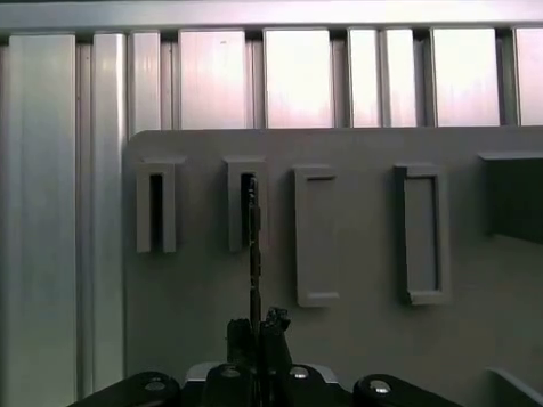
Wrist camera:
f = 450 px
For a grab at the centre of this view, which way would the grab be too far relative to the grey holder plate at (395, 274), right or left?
left
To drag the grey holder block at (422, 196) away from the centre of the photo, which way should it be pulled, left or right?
right
